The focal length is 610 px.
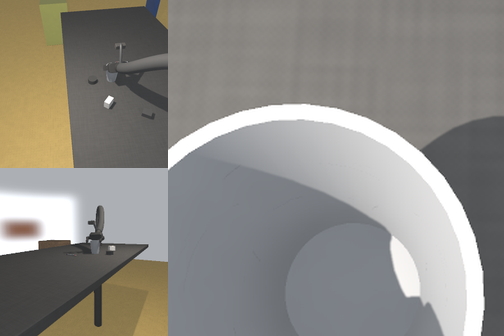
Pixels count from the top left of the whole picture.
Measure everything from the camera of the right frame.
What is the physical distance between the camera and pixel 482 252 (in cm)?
19.5

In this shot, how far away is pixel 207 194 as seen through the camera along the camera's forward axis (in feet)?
0.44

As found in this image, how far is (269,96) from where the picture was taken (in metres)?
0.22

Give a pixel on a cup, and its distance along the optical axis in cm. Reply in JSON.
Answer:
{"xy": [287, 262], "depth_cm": 19.7}

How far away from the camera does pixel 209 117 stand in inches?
8.64

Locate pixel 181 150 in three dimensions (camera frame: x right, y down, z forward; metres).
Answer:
(-0.028, -0.003, 0.118)

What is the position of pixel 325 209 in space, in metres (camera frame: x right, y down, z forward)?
(-0.003, 0.012, 0.181)

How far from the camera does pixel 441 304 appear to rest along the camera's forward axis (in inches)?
5.41

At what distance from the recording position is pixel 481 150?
202 millimetres

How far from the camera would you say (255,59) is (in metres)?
0.22

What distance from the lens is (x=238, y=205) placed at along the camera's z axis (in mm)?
148
